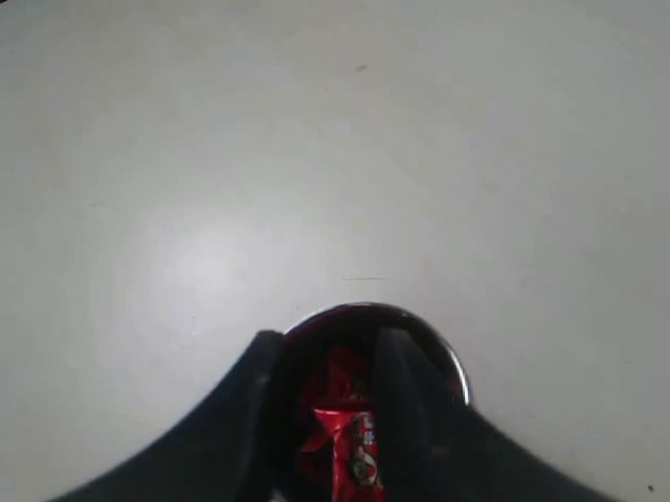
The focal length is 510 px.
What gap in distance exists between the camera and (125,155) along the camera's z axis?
369 millimetres

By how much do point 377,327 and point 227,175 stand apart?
0.192 m

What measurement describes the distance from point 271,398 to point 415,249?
0.611 ft

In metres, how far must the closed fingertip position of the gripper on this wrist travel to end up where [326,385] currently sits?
0.061

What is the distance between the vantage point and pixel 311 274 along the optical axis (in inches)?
10.79

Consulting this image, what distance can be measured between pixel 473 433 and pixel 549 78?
303 millimetres

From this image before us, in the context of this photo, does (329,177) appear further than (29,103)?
No

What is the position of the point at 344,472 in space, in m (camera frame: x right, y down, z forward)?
(0.004, 0.073, 0.156)

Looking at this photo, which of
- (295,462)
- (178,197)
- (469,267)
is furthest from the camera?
(178,197)

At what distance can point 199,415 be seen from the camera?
80 mm

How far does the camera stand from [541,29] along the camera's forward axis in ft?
1.176

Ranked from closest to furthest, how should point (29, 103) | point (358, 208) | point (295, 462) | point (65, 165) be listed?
point (295, 462) < point (358, 208) < point (65, 165) < point (29, 103)

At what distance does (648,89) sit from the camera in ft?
0.997

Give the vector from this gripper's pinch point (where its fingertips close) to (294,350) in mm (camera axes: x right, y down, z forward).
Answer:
(-12, 9, 53)

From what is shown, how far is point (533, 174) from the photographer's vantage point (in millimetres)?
284

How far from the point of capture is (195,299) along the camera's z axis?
28.0 centimetres

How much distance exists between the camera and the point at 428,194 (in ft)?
0.956

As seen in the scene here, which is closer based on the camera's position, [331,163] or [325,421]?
[325,421]

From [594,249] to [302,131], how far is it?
0.628 feet

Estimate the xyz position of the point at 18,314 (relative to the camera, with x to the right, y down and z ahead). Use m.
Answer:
(-0.181, 0.050, 0.300)

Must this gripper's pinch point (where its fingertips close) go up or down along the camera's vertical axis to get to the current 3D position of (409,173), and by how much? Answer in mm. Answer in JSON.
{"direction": "up", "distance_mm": 65}

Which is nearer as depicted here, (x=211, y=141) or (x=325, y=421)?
(x=325, y=421)

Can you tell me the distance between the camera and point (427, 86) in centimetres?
34.7

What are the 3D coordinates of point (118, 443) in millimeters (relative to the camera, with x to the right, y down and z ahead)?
(-99, 100, 240)

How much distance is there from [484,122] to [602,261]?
113mm

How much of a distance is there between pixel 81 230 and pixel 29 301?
0.172 ft

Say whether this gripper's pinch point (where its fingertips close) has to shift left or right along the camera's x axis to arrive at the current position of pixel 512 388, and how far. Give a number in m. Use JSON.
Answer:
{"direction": "right", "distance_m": 0.076}
